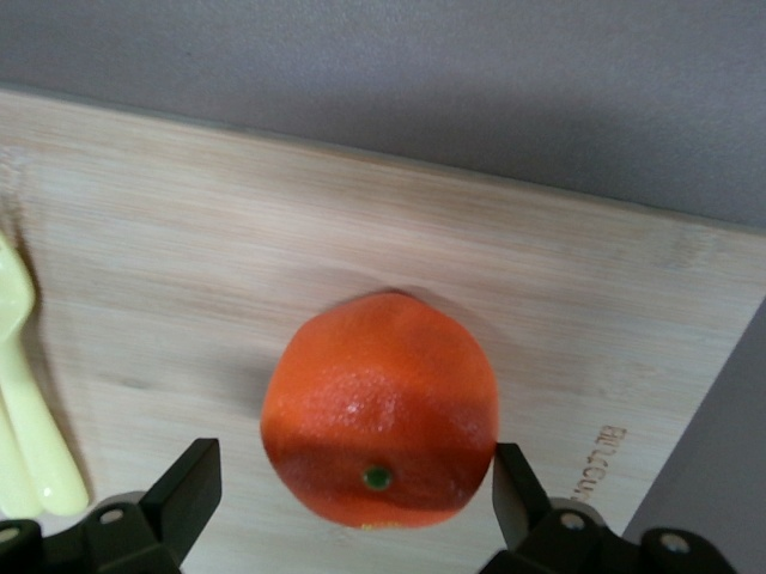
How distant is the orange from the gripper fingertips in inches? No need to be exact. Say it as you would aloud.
two inches
